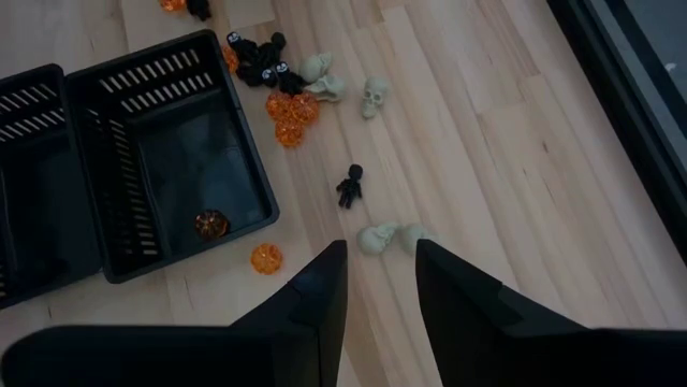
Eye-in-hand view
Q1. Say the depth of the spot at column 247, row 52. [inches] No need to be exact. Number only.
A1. 12

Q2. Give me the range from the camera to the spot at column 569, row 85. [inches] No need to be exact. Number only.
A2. 12

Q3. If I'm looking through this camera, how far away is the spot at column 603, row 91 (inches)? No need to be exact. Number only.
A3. 12

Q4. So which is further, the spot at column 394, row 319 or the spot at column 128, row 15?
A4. spot at column 128, row 15

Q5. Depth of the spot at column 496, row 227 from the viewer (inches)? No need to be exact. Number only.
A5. 11

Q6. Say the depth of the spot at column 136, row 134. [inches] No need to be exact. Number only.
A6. 11

